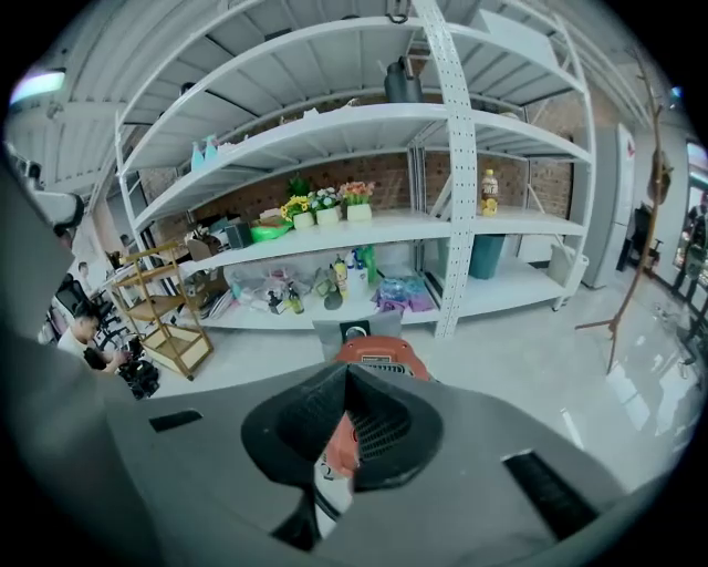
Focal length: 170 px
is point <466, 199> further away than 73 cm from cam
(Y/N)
N.
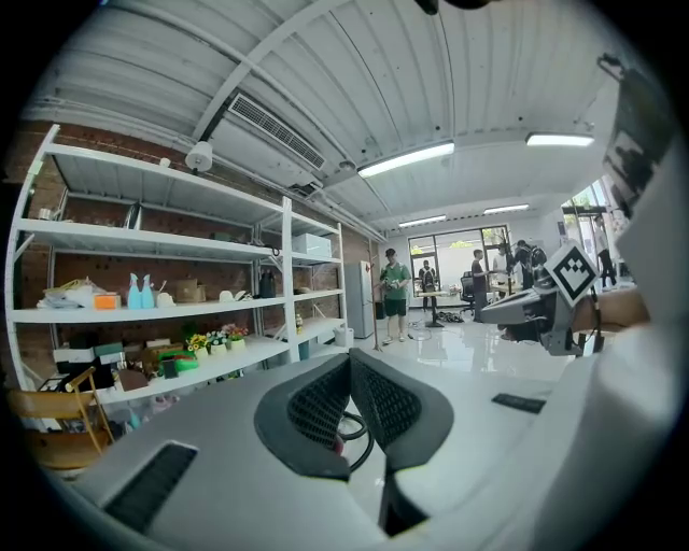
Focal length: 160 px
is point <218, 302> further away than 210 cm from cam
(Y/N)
N.
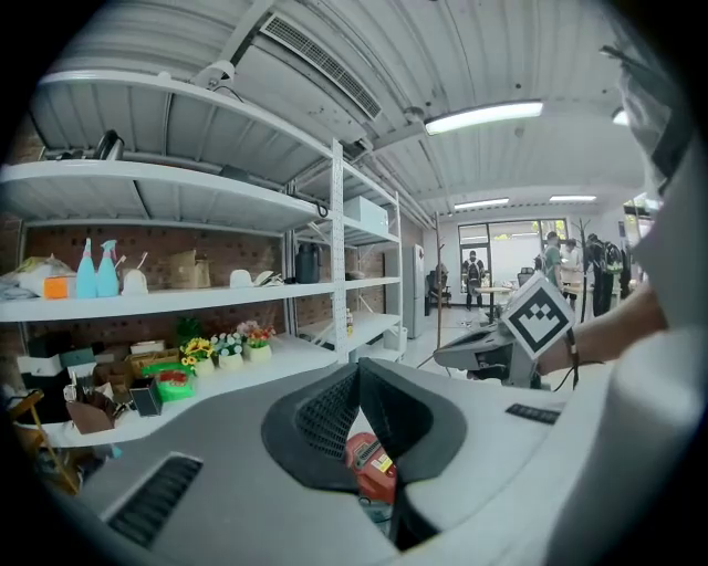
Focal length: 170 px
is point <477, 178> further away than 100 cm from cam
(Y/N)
Y.
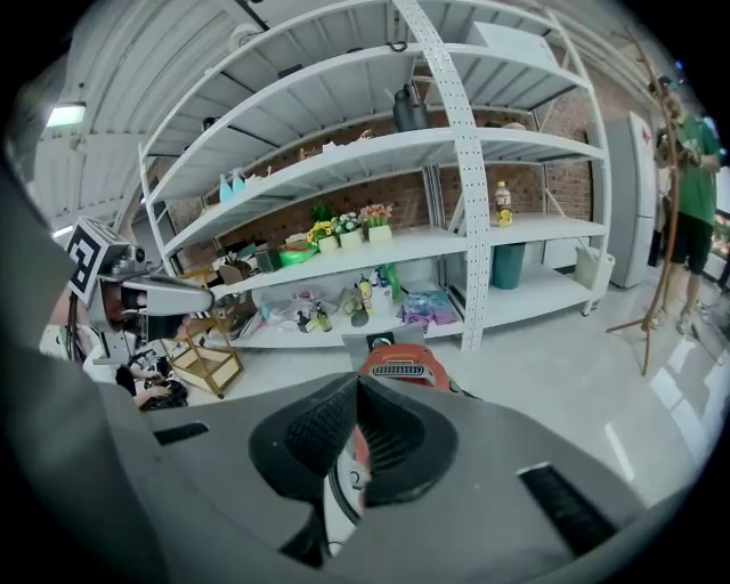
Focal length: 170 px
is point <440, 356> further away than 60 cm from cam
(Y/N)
Y.
